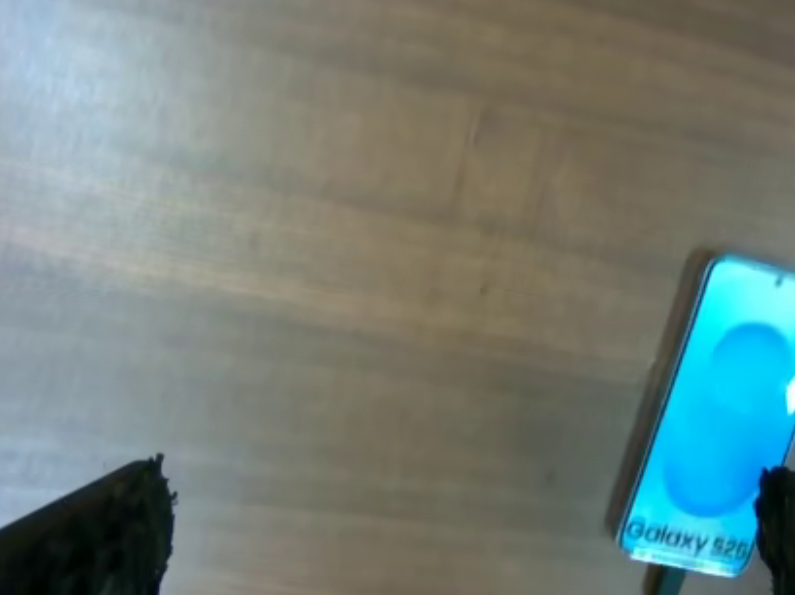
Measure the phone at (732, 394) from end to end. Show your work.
True size ≈ 14.8 cm
Edges: (669, 565), (780, 268)
Size in the image = √((780 - 669)² + (565 - 268)²) = 317 px
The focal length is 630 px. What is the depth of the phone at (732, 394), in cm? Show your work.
Depth = focal length · true size / size in the image = 630 · 14.8 / 317 = 29.4 cm
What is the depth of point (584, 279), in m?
0.279
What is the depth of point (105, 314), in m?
0.250
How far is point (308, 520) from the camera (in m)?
0.276
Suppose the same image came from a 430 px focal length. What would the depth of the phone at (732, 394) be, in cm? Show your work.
Depth = focal length · true size / size in the image = 430 · 14.8 / 317 = 20.1 cm
